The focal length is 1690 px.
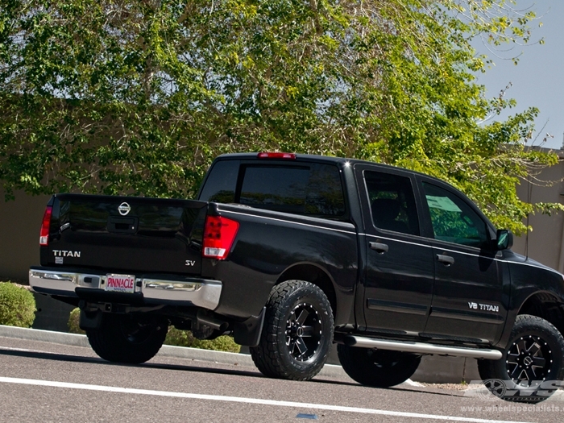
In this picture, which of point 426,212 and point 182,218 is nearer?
point 182,218

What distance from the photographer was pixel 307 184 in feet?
50.1

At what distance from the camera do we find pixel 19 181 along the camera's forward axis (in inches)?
1249

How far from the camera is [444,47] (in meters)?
36.5

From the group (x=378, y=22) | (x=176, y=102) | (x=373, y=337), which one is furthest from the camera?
(x=378, y=22)

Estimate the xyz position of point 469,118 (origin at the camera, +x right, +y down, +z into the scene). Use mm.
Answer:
(3852, -1922, 34754)

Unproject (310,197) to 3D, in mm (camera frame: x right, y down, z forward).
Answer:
(258, -123, 15241)

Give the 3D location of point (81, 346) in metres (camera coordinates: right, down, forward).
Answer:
(-2.85, 1.91, 24.04)

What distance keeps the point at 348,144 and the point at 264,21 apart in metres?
3.04

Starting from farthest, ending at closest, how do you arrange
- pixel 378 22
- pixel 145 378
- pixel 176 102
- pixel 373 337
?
pixel 378 22 > pixel 176 102 > pixel 373 337 > pixel 145 378

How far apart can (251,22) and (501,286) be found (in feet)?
50.4

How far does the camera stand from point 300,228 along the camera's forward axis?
45.6 ft

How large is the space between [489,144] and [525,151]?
7.62 feet

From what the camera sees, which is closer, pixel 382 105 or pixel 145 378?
pixel 145 378

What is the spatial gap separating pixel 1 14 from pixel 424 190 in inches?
593

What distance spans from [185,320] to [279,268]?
1.34 metres

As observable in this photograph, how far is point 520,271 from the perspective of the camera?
675 inches

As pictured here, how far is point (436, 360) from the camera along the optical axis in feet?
87.4

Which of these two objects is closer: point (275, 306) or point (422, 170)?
point (275, 306)

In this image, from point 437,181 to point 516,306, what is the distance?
5.18 feet

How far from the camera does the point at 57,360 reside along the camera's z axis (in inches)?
590

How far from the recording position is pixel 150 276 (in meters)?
13.4

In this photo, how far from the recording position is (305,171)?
1534 cm
